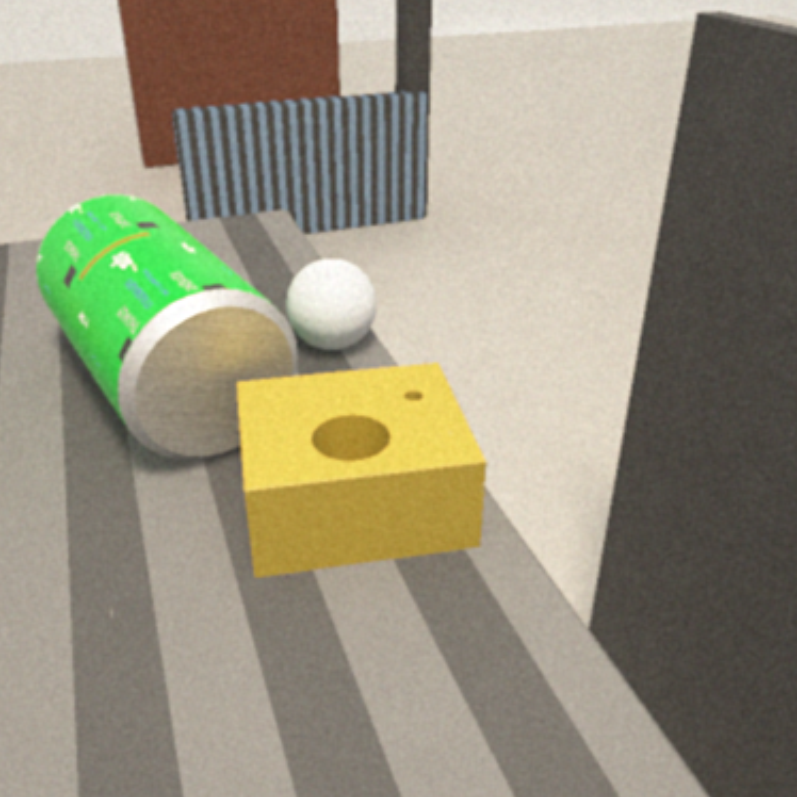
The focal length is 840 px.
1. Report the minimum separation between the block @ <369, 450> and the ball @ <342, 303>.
6.2 cm
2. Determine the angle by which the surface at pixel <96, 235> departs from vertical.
67 degrees
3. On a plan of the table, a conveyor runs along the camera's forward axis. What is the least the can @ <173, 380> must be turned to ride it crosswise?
57 degrees
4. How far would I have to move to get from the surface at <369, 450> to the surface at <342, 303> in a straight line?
9.5 cm
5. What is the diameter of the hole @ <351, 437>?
2.5 cm
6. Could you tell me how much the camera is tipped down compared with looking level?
33 degrees
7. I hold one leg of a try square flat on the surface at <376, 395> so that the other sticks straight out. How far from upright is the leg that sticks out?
0 degrees
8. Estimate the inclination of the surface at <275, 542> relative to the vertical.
0 degrees
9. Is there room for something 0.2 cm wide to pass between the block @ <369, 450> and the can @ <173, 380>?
yes
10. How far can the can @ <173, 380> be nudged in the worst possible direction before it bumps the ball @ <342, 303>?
2.4 cm
